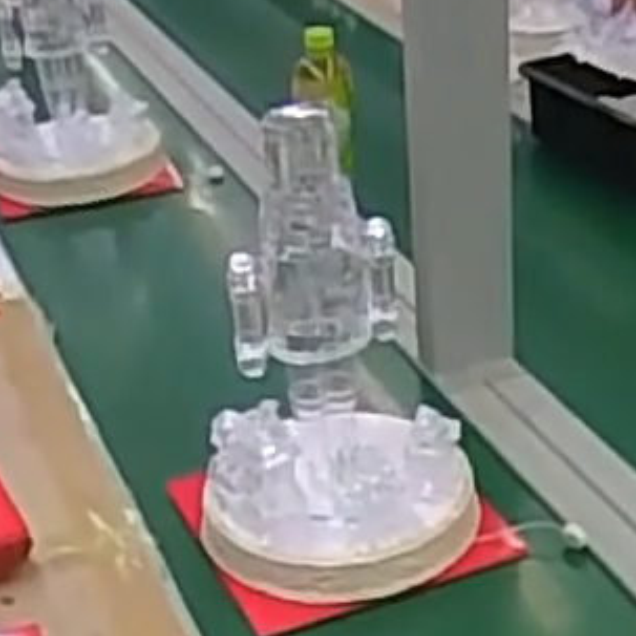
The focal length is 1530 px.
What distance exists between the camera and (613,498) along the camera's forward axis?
117.5cm

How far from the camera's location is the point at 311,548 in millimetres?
1114

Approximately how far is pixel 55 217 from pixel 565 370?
0.637 metres

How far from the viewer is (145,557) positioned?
3.833ft

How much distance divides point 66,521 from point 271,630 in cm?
19.8

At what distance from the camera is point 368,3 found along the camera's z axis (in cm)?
265.7

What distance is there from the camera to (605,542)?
116.1 centimetres

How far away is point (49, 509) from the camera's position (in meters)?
1.202

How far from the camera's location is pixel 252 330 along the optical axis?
1101 millimetres

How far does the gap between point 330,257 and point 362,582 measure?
0.238 metres

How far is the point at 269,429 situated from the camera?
3.594 ft

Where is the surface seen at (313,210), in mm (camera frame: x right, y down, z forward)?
(-3, -75, 1077)

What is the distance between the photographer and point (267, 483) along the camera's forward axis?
1105 mm

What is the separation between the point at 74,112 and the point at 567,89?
1.949 ft

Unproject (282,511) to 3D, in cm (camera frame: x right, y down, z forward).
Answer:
(-2.6, 14.1, 110.9)

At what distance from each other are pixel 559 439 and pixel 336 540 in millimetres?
232

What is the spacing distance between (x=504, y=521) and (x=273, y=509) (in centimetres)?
19.5

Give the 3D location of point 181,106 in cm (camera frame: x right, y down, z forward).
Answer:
(-19.4, -30.1, 218.7)
